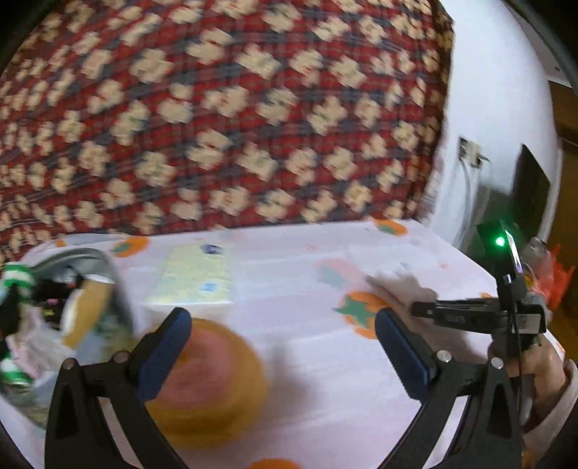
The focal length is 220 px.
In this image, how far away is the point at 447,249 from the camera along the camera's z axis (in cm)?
41.5

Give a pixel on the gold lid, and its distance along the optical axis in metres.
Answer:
(213, 382), 0.121 metres

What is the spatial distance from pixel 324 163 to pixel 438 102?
38.1 cm

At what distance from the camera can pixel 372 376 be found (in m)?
0.175

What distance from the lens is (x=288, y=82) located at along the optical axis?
12.65 inches

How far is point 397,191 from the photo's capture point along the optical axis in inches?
20.34

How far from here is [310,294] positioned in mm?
287

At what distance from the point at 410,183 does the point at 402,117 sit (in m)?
0.180

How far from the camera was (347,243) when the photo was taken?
1.406 feet

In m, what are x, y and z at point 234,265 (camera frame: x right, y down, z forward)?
(-0.075, 0.030, 0.344)

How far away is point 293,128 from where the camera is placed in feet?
1.251

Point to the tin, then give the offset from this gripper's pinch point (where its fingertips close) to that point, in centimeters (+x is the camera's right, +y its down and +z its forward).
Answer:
(108, 289), offset (-17.5, 0.8, 3.8)

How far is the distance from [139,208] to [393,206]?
2.023 ft

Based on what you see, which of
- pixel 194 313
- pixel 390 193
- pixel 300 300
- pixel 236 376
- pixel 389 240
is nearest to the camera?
pixel 236 376

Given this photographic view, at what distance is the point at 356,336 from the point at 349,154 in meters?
0.379

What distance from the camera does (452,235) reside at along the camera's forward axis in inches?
26.20

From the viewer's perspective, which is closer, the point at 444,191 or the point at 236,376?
the point at 236,376

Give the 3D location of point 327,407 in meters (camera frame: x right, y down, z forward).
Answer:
(0.039, 0.137, 0.150)

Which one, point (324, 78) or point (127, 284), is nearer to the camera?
point (127, 284)
